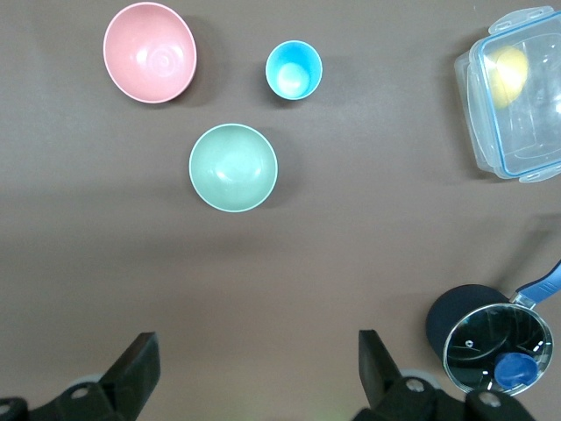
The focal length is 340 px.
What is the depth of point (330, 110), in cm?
54.6
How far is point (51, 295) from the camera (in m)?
0.629
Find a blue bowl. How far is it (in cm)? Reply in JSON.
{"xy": [293, 69], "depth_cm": 53.0}
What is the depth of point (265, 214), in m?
0.587
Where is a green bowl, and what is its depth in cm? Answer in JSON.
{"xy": [232, 161], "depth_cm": 55.5}
